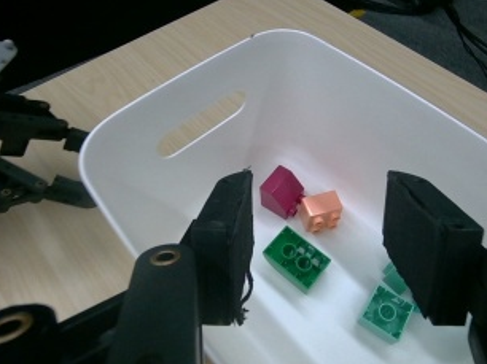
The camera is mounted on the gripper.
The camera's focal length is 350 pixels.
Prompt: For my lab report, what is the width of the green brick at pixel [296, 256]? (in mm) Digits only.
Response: 32

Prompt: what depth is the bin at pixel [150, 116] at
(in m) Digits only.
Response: 0.225

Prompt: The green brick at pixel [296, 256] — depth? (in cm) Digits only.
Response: 28.5

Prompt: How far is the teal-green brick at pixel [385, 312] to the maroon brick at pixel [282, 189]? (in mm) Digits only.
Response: 132

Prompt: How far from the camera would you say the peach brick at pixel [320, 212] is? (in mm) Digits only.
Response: 295

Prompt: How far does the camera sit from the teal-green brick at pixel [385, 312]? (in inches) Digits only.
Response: 10.8

